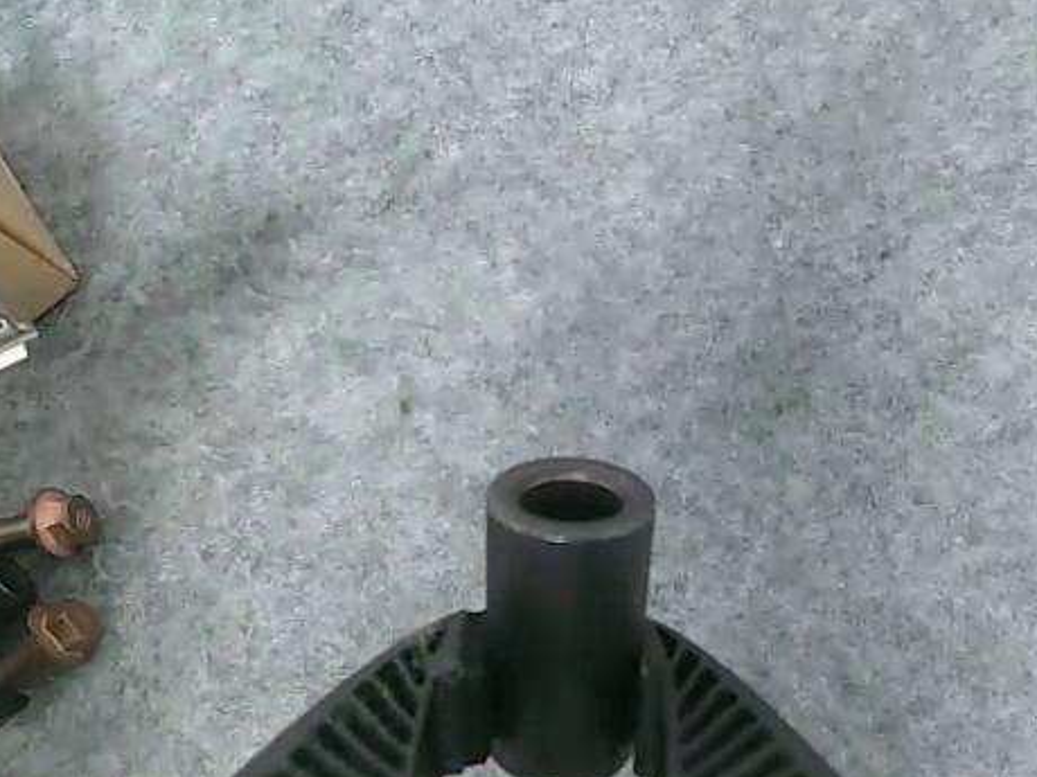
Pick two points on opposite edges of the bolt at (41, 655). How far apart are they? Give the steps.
Real size ≈ 3.1 cm
Opposite edges: (16, 687), (85, 604)
Size in the image = sqrt((85 - 16)^2 + (687 - 604)^2) = 108 px
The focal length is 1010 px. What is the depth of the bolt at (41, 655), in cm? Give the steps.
Depth = focal length * real size / size in the image = 1010 * 3.1 / 108 = 29.0 cm
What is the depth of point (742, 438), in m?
0.288
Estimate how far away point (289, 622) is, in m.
0.287
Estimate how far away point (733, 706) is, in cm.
11.1
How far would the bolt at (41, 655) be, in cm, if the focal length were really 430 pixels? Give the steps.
Depth = focal length * real size / size in the image = 430 * 3.1 / 108 = 12.3 cm
